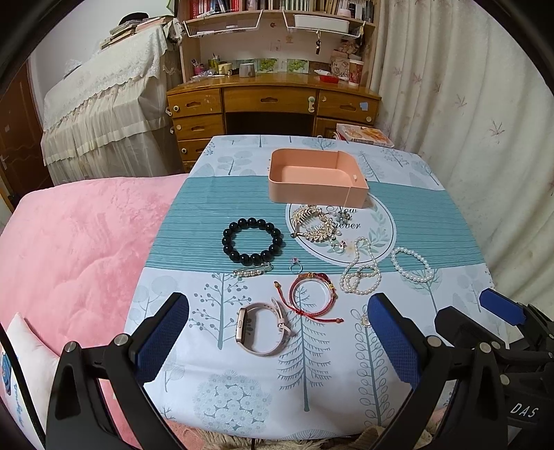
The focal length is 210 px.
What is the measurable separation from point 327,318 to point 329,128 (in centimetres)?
107.9

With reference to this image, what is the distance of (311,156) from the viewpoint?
17.30 inches

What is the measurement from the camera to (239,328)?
229 millimetres

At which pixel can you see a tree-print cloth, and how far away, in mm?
[243,391], 193 mm

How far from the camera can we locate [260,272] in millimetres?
290

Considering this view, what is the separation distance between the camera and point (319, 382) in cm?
20.0

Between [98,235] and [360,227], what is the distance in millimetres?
706

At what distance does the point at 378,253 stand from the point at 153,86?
1.39m

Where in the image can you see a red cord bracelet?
(312,294)

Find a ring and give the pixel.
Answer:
(295, 266)

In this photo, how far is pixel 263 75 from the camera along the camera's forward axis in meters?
1.04

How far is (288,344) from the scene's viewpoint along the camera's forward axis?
0.23 m

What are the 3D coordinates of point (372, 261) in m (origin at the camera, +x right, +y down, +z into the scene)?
(0.150, 0.041, 0.305)

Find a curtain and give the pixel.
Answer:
(468,103)

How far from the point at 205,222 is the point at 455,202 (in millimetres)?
659

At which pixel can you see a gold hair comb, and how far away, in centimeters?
[312, 226], 34.9 centimeters

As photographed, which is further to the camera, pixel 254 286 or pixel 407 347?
pixel 254 286

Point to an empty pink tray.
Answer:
(317,179)

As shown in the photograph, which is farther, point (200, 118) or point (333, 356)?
point (200, 118)

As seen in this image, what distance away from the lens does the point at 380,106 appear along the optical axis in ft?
3.00

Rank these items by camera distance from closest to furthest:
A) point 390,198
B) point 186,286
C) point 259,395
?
point 259,395
point 186,286
point 390,198

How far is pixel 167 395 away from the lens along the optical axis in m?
0.18

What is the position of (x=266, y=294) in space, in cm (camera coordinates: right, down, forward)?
(-1.3, 7.8, 27.4)
